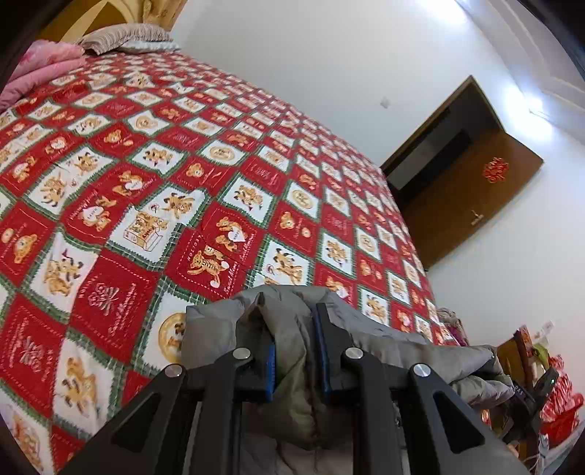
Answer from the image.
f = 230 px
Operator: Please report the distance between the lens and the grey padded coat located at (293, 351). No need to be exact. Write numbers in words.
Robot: four inches
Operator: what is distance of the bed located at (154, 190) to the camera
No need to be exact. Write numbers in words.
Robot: ten inches
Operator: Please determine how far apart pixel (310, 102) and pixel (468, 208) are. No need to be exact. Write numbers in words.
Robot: seventy-four inches
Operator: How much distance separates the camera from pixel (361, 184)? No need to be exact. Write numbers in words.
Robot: thirty-one inches
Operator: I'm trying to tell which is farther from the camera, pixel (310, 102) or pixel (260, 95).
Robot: pixel (310, 102)
